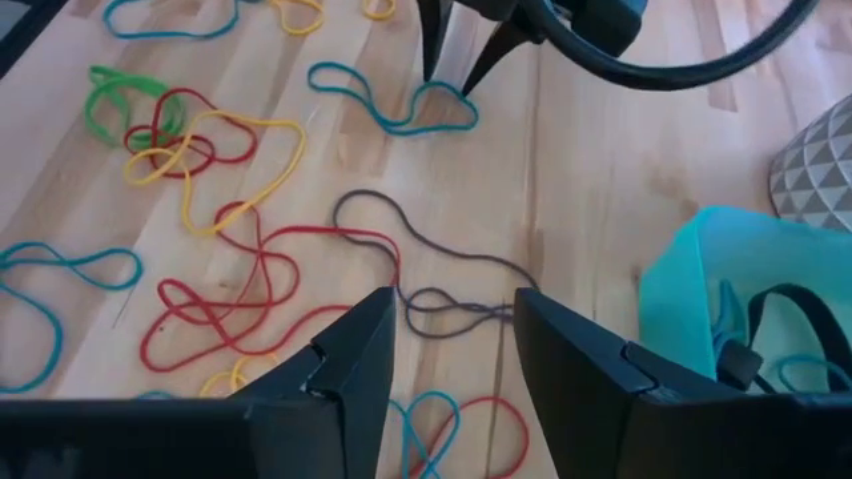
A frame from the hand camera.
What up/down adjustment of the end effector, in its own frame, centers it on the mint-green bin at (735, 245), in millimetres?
33mm down
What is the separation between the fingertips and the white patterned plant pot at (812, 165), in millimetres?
299mm
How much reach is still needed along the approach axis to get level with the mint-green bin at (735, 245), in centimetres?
12.8cm
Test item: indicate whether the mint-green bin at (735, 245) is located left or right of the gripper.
right
